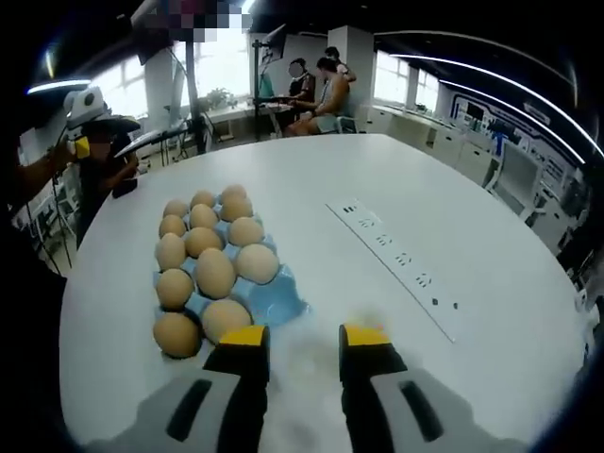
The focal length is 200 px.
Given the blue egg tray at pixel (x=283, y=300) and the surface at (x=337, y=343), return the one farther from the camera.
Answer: blue egg tray at pixel (x=283, y=300)
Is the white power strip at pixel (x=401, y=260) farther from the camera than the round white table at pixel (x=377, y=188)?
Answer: nope
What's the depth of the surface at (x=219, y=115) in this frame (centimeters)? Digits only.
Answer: 165.6
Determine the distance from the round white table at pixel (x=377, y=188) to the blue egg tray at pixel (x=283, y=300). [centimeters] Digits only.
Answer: 32.8
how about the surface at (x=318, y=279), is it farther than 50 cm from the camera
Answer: nope
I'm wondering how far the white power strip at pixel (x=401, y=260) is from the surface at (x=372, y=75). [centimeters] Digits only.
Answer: 477.7
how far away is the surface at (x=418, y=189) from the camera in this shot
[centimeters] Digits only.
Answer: 41.3
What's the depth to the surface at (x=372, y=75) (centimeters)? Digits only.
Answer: 316.3
